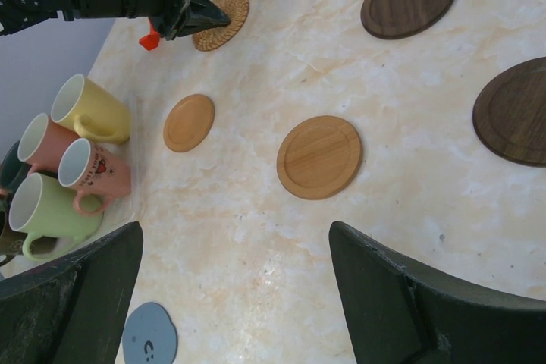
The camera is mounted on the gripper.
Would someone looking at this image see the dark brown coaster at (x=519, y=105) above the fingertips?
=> yes
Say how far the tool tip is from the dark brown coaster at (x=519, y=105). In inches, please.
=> about 10.0 inches
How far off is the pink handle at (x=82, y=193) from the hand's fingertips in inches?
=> about 13.9 inches
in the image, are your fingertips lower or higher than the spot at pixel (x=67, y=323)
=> higher
